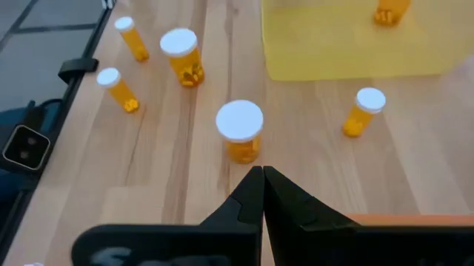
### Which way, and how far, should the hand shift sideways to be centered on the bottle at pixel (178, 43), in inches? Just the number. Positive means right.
-3.2

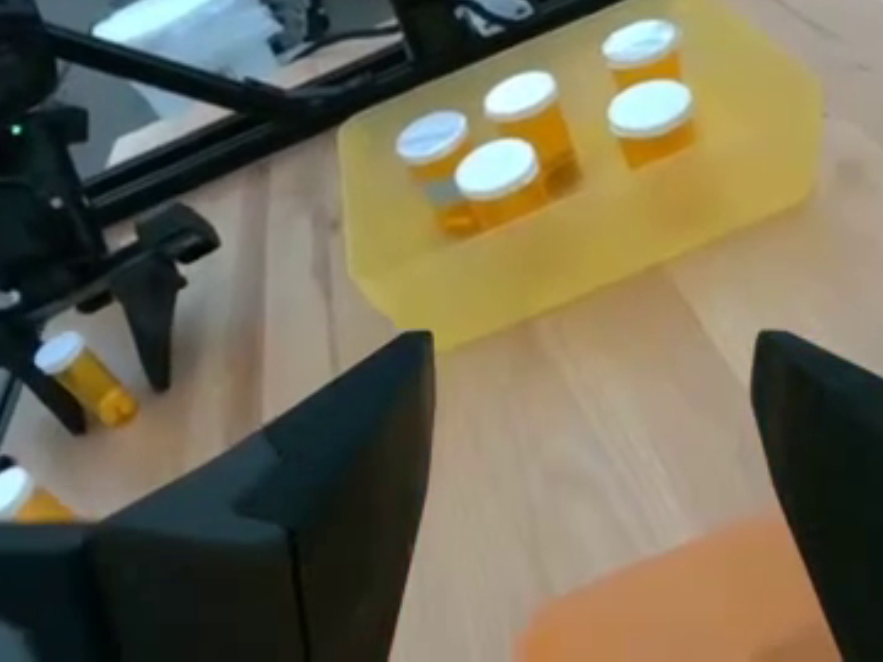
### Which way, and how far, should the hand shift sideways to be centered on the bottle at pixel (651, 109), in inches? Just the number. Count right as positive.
+2.3

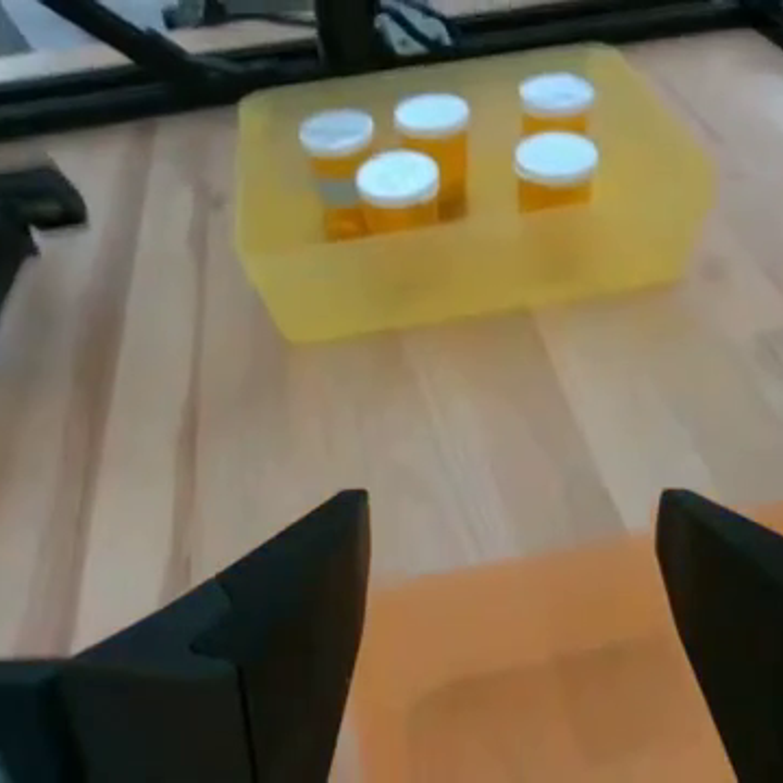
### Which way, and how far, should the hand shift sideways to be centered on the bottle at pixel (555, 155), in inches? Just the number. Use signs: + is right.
+1.9

